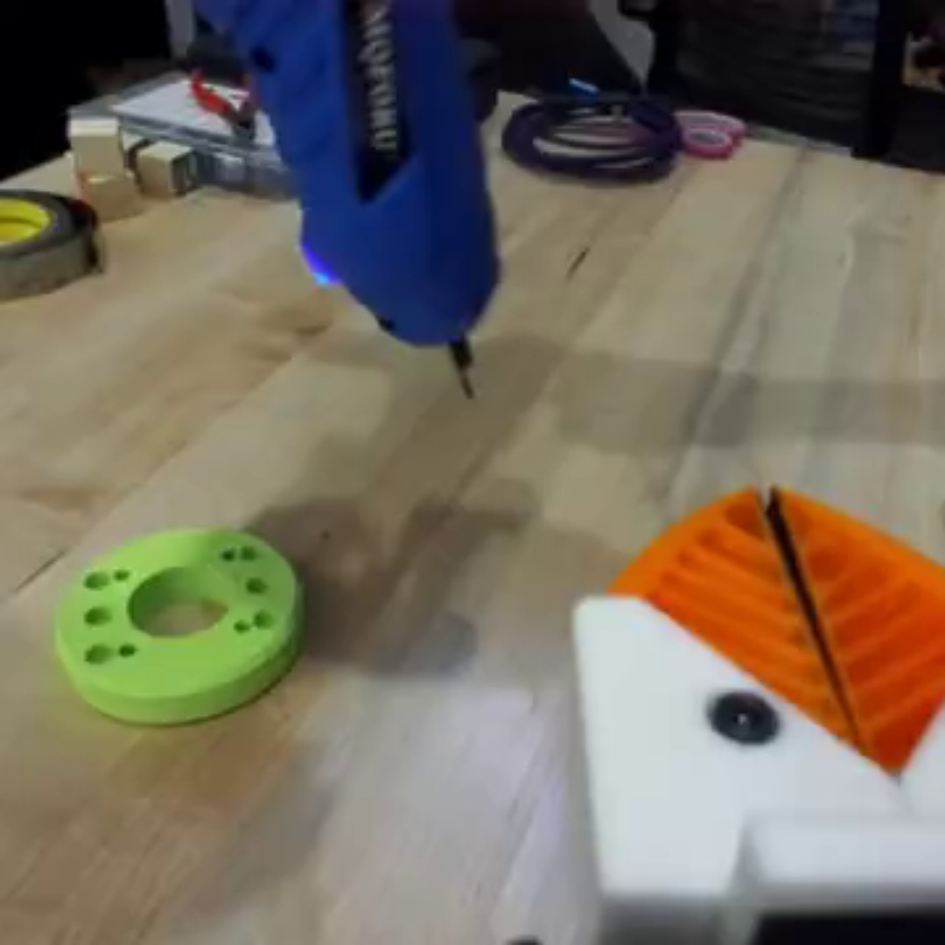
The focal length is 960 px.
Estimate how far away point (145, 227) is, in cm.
65.8
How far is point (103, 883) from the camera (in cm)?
29.1
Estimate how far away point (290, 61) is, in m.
0.201
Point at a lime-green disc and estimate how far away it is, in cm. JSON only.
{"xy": [161, 681], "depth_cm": 33.0}
